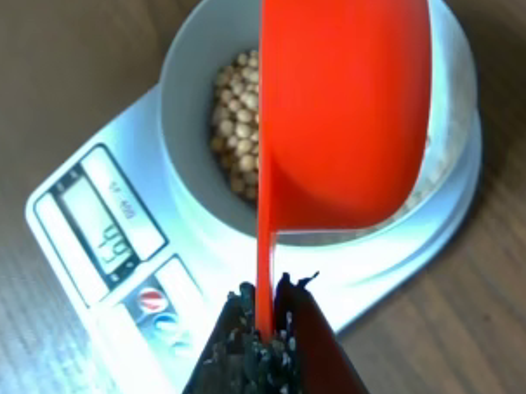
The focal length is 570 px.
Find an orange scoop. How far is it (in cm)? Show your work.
Pixel: (346, 84)
Endpoints: (260, 130), (425, 133)
Apparent size = √((425 − 260)² + (133 − 130)²) = 165 px
True size ≈ 2.8 cm
Depth = focal length × true size / apparent size = 570 × 2.8 / 165 = 9.7 cm
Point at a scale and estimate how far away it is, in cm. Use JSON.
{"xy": [148, 261], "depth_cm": 27.7}
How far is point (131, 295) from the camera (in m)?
0.276
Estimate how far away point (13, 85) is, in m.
0.348
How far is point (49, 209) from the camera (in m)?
0.301
